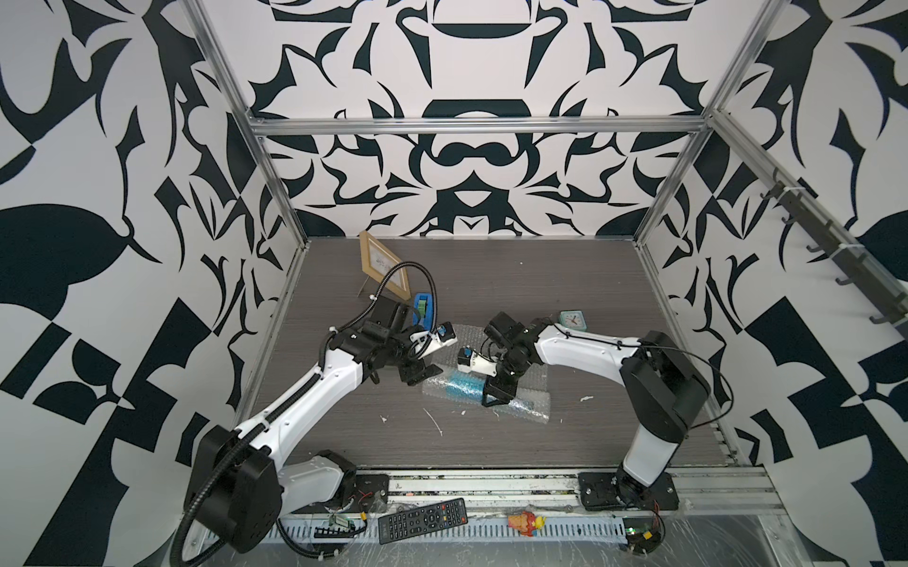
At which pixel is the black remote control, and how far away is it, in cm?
(435, 516), 71.7 cm
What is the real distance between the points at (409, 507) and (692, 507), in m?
0.581
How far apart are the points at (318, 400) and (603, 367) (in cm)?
41.0
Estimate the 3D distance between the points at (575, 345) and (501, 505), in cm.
41.2
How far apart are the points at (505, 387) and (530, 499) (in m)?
0.232
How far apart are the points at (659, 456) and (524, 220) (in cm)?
81.4
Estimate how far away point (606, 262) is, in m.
1.203
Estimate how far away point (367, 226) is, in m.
1.232
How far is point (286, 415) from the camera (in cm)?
45.6
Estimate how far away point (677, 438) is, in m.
0.473
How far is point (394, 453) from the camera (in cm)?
81.5
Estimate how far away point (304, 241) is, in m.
1.252
